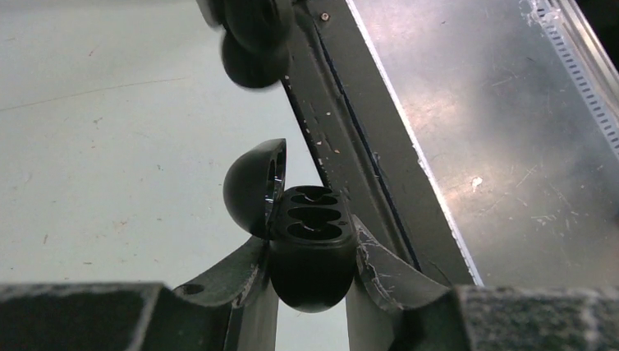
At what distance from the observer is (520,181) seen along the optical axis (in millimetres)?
445

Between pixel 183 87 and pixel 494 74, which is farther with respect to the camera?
pixel 494 74

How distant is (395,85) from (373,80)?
0.031 metres

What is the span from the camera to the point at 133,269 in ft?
0.973

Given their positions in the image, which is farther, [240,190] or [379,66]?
[379,66]

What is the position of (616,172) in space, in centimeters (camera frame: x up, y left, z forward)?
(0.5, -45.7, 50.7)

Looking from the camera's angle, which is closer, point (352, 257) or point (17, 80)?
point (352, 257)

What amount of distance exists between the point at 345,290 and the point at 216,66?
34.9 cm

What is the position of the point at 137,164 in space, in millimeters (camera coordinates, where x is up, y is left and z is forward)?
(10, 156, 323)

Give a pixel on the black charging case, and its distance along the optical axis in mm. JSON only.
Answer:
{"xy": [312, 257], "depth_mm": 90}

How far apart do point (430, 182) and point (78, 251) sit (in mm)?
354

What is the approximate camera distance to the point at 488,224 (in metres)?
0.410

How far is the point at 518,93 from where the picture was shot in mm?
496

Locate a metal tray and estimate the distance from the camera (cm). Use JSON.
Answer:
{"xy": [494, 130], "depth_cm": 46.0}

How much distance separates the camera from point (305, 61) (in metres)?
0.408

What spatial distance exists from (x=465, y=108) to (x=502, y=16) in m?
0.204

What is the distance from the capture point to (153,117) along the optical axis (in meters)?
0.341

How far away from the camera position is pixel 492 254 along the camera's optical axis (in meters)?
0.400

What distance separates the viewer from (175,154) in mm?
336
